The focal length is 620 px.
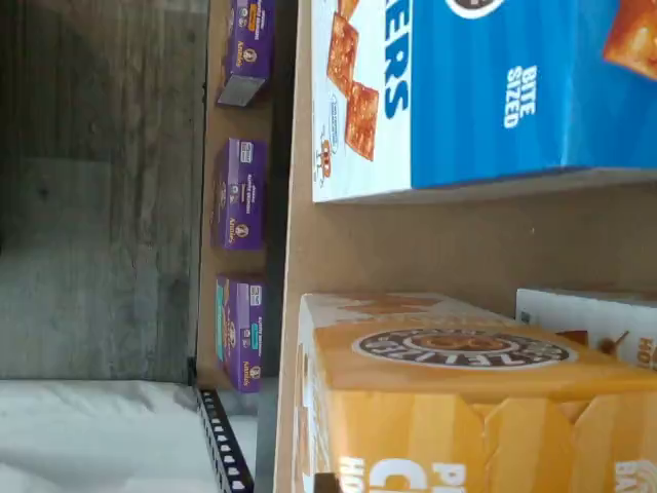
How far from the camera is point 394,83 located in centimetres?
21.2

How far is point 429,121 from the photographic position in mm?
187

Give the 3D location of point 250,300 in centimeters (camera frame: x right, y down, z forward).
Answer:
(-10.8, 5.3, 77.3)

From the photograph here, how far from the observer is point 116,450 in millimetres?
934

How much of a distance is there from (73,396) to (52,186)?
31.9cm

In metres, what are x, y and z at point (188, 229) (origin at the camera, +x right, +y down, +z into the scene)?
(-0.244, -0.046, 1.016)

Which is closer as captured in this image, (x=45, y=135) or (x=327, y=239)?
(x=327, y=239)

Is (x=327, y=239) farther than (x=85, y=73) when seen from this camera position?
No

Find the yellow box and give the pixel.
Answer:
(462,412)

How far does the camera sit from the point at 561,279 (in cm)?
37.3

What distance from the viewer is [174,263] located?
1011 mm

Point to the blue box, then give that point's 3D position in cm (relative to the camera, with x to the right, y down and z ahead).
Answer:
(492,93), at (3.8, -4.0, 15.3)

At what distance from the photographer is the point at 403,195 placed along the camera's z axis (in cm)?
23.8

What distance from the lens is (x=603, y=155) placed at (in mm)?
125

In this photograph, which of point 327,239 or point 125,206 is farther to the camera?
point 125,206

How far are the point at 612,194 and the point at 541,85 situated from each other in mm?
279

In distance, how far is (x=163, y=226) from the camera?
1004 millimetres

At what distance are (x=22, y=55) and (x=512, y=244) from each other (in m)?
0.865

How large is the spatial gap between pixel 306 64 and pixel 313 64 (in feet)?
0.040
